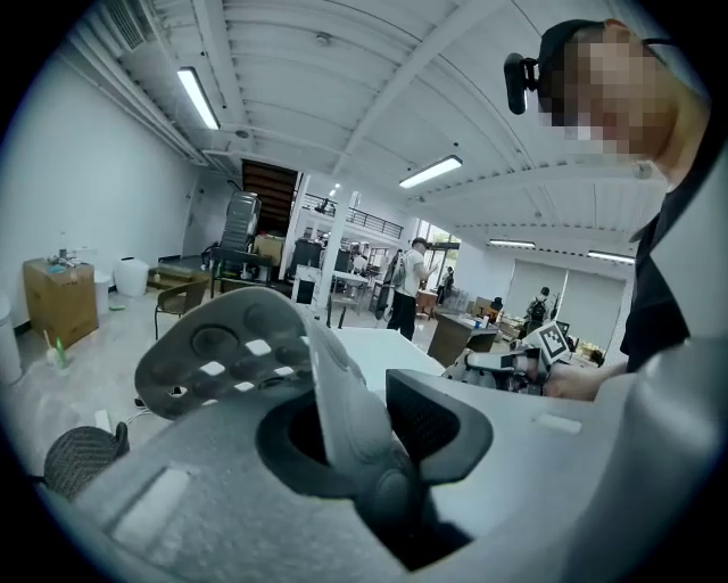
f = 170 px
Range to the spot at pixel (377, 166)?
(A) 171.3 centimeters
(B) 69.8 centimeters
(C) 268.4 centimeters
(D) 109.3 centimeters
(C)
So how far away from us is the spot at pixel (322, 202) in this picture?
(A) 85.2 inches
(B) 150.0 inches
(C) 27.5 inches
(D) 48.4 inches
(B)
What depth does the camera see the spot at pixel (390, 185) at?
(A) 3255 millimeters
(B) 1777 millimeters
(A)
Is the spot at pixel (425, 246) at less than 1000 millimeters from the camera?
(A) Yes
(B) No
(B)
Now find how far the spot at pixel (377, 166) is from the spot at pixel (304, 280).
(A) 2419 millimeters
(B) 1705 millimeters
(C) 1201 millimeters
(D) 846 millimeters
(A)
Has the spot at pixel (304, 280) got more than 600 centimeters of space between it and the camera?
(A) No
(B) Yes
(A)
